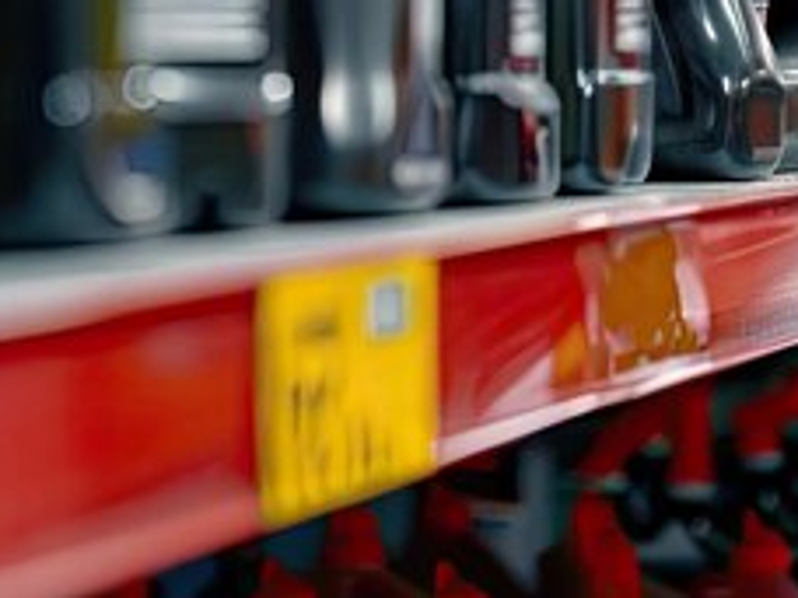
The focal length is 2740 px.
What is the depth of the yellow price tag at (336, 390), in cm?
75.7
